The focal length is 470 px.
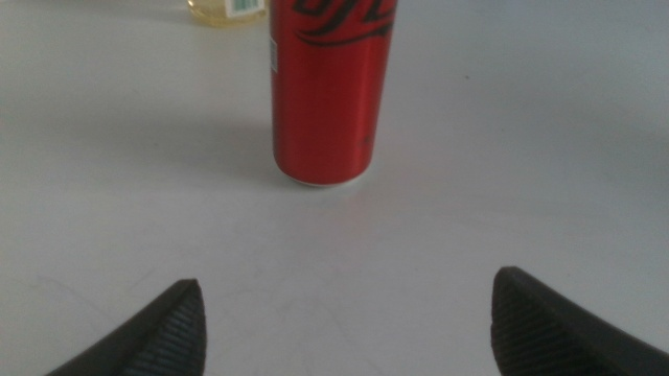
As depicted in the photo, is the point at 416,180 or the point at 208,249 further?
the point at 416,180

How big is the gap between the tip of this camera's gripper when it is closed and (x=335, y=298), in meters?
0.095

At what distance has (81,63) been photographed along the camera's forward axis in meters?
0.356

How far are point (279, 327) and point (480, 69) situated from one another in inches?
10.59

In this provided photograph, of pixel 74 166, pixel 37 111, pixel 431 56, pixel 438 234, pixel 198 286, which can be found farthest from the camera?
pixel 431 56

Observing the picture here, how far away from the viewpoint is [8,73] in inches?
13.38

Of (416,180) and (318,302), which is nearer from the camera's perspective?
(318,302)

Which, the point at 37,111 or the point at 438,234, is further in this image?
the point at 37,111

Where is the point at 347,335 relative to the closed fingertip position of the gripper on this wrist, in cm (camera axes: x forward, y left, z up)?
(7.9, -0.1, -3.1)

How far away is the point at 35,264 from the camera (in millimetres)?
218

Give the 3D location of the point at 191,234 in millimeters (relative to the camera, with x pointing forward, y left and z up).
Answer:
(236, 71, -23)

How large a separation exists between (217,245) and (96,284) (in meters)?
0.055

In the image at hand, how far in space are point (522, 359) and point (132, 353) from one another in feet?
0.257

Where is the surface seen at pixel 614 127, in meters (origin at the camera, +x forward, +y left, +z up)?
(0.318, -0.187, 0.040)

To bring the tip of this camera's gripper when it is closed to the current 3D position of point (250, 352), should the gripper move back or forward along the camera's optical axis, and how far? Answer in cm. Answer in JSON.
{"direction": "forward", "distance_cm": 7.1}

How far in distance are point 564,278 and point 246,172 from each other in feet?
0.574

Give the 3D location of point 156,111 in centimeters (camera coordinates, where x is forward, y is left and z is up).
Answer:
(31.4, 11.8, 5.1)

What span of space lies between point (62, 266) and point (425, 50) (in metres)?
0.306

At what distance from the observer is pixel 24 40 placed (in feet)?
1.242

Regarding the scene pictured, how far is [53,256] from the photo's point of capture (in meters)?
0.222

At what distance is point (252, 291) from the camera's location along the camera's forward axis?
0.697 feet

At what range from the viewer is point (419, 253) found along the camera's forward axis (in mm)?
233

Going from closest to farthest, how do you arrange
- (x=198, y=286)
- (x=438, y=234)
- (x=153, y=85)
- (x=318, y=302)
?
(x=198, y=286) < (x=318, y=302) < (x=438, y=234) < (x=153, y=85)

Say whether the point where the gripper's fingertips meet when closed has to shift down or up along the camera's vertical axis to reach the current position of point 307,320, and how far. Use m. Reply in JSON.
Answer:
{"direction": "down", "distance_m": 0.026}

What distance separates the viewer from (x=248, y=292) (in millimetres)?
212

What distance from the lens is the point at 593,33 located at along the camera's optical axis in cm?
42.6

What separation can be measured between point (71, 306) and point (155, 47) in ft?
0.798
